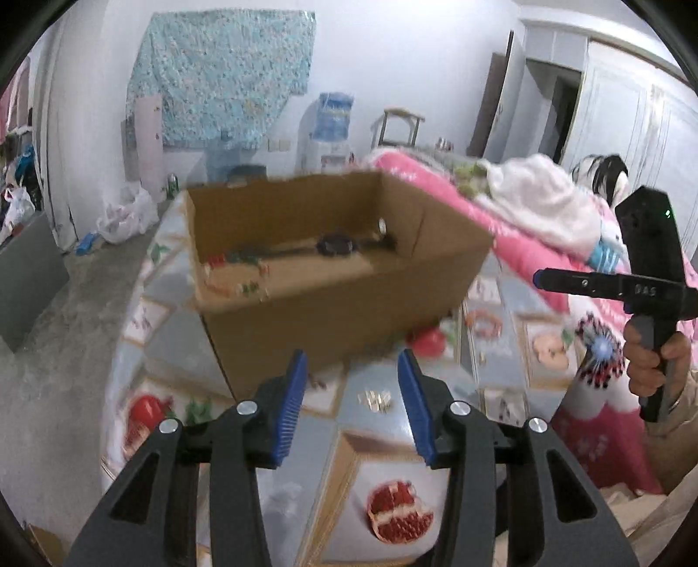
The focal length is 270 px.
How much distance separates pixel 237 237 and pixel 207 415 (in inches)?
9.15

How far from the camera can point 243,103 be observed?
4.661 ft

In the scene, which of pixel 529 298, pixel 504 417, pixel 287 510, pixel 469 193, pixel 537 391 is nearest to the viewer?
pixel 287 510

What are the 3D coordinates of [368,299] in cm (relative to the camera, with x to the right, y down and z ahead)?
(1.4, 0.4, 19.9)

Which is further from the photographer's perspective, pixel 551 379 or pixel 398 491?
pixel 551 379

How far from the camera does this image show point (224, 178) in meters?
1.618

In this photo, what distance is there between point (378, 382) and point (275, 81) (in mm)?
2032

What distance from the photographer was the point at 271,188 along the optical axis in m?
0.316

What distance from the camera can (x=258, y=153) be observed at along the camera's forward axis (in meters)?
1.737

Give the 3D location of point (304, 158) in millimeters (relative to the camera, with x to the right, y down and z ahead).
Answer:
(-356, -1066, 1907)

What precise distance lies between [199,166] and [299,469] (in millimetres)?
2071

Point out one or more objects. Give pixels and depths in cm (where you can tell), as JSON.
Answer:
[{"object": "dark purple wristwatch", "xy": [337, 245], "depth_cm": 37.8}, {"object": "multicoloured bead bracelet", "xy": [236, 279]}, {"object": "open brown cardboard box", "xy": [332, 279]}, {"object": "fruit-patterned tablecloth", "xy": [501, 353], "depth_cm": 28.6}]

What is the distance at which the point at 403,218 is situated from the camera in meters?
0.384

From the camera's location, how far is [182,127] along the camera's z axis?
1.335 meters

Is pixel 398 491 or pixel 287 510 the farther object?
pixel 398 491

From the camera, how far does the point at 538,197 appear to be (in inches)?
20.95

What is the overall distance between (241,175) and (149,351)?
1.569 m

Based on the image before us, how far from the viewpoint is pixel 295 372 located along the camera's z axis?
0.101 meters
